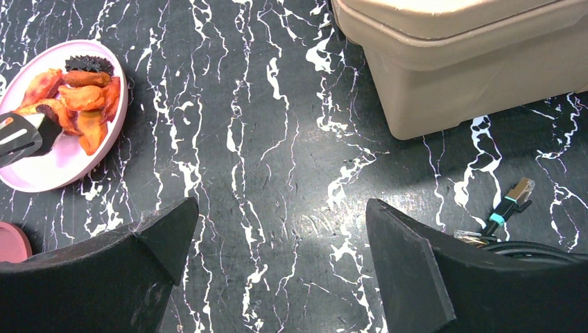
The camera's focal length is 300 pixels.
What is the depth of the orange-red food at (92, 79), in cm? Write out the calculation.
Real span ≈ 5.8 cm
Edge pixels: (63, 79), (110, 79)
Apparent span = 110 − 63 = 47 px
Distance = focal length × real span / apparent span = 300 × 5.8 / 47 = 37.0 cm
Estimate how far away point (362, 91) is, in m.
0.30
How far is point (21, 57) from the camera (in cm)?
44.8
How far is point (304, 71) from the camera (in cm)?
32.2
